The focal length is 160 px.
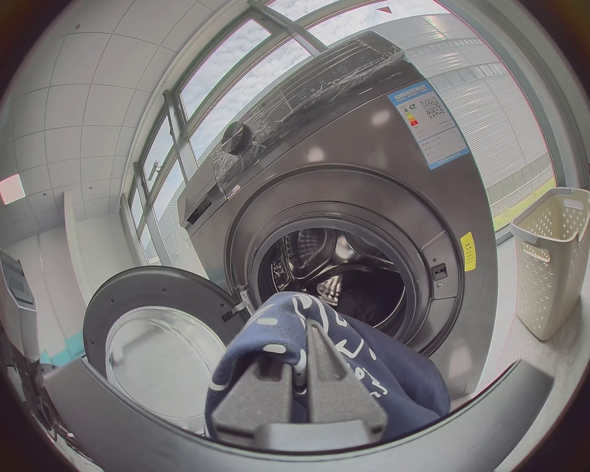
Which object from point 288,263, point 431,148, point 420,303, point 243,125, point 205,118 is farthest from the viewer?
point 205,118

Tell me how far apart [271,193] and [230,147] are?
0.111 metres

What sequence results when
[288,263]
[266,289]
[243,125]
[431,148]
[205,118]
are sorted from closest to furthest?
1. [431,148]
2. [243,125]
3. [266,289]
4. [288,263]
5. [205,118]

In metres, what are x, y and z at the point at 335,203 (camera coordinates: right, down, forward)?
(0.055, -0.045, 0.221)

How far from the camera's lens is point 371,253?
18.99 inches

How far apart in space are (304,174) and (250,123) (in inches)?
5.39

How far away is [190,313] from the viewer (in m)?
0.277

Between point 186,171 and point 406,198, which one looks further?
point 186,171

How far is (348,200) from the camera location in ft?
0.696

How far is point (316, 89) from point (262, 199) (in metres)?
0.190

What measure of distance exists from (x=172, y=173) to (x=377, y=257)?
2309 millimetres

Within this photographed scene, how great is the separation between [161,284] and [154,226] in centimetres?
266.8

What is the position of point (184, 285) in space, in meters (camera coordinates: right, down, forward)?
(-0.234, 0.105, 0.285)

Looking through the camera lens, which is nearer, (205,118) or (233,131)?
(233,131)

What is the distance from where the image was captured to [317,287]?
2.013 ft

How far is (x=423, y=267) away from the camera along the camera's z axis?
186 millimetres

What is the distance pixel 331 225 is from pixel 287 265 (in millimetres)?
454

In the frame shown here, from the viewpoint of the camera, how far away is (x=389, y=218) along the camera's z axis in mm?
195

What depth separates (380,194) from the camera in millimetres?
190

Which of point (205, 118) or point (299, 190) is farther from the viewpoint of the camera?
point (205, 118)

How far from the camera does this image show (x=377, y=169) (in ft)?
0.590

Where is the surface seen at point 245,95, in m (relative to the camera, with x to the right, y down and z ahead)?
(-0.430, -1.176, 1.034)

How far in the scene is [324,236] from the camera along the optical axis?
537 mm
